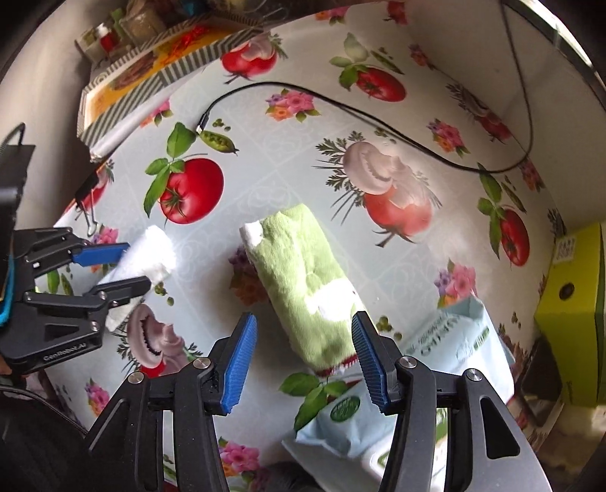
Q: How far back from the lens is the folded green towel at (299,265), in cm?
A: 14.0 centimeters from the camera.
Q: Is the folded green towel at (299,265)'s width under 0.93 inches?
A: no
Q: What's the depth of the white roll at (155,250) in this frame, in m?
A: The camera is 0.165 meters from the white roll at (155,250).
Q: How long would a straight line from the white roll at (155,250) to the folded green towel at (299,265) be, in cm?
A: 12.2 centimeters
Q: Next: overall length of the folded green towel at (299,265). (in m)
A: I'd put the folded green towel at (299,265) at 0.101 meters.
